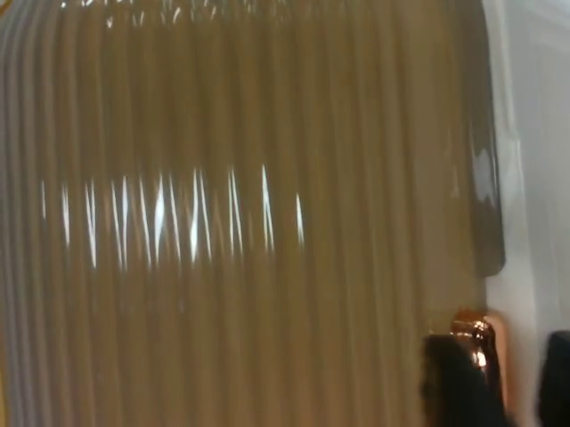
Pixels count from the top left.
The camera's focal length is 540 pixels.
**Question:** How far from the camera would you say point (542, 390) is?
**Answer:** 0.122 m

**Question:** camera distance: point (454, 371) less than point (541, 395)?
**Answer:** yes

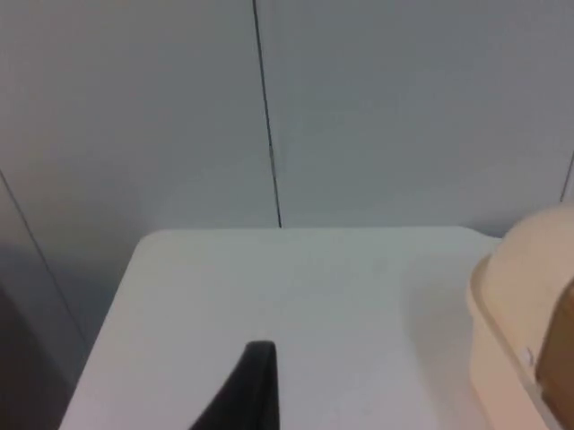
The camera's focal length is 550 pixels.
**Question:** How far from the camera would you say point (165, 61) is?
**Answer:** 0.669 m

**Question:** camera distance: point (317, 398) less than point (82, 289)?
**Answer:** yes

